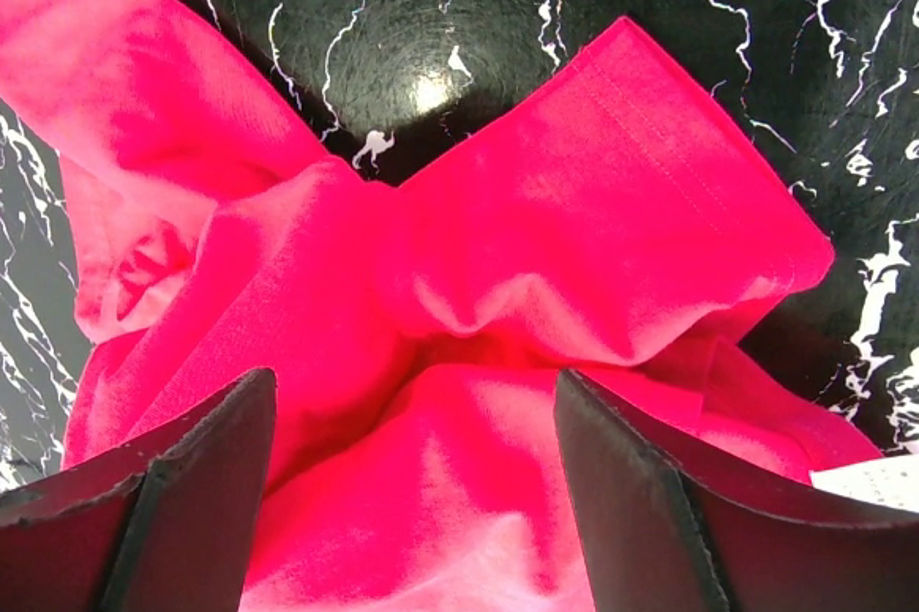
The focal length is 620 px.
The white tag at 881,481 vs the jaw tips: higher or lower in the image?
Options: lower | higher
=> lower
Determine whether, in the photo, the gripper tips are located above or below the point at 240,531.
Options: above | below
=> above
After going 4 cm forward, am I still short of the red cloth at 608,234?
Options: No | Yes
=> Yes
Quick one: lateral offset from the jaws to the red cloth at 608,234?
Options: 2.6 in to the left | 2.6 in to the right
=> 2.6 in to the right
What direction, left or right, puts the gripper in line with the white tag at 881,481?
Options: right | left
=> right
